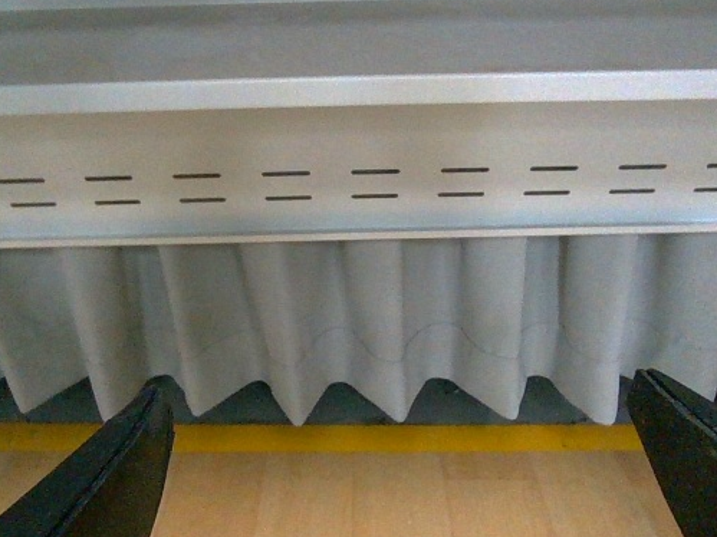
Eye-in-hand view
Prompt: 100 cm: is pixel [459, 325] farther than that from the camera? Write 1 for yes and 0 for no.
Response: 0

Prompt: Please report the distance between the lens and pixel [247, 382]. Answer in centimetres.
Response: Approx. 76.5 cm

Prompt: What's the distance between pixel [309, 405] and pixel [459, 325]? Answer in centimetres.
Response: Approx. 22.5 cm

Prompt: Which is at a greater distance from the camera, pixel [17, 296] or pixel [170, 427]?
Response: Pixel [17, 296]

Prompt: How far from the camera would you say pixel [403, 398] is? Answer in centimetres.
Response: Approx. 74.7 cm

